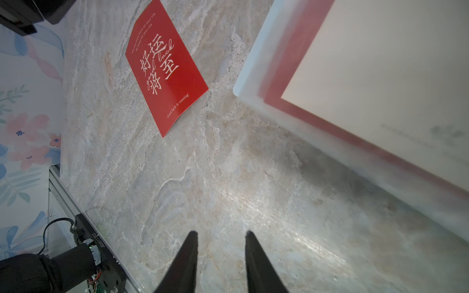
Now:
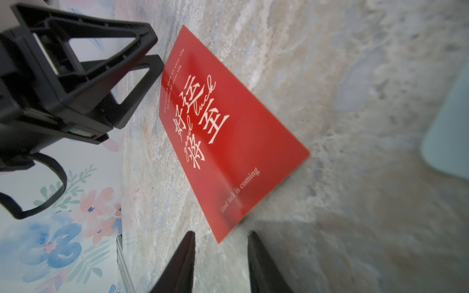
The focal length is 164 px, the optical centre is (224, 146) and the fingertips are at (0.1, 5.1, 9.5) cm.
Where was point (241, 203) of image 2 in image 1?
[178, 112]
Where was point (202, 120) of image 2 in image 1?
[163, 64]
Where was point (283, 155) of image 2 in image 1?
[199, 89]
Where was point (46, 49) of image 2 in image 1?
out of view
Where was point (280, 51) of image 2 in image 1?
[205, 42]
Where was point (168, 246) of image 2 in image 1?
[122, 152]
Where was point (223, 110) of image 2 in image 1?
[176, 62]
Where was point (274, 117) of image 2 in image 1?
[198, 71]
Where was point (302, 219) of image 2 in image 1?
[202, 116]
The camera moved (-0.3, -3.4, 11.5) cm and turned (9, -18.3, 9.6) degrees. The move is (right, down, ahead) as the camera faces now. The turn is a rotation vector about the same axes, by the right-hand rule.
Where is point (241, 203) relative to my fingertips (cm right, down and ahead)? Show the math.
Match in image 1: (178, 112)
Lens distortion: small, but non-square pixels can throw off triangulation
Depth ≈ 9.9 cm
Right of the camera ≈ 1.0 cm
Down from the camera ≈ 3.2 cm
Offset = (right, down, depth) − fingertips = (1.0, 3.2, 9.9) − (0.1, 5.1, 9.5) = (0.9, -1.9, 0.4) cm
Would closing now pinch that exact spot? maybe
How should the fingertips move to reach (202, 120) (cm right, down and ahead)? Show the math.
Match in image 1: (163, 64)
Lens distortion: small, but non-square pixels can throw off triangulation
Depth ≈ 12.6 cm
Right of the camera = (x − centre x) × depth / focal length = (202 − 224) × 12.6 / 164 = -1.7 cm
Down from the camera = (y − centre y) × depth / focal length = (120 − 146) × 12.6 / 164 = -2.0 cm
Offset = (right, down, depth) − fingertips = (-1.7, -2.0, 12.6) − (0.1, 5.1, 9.5) = (-1.8, -7.1, 3.1) cm
Would closing now pinch that exact spot? no
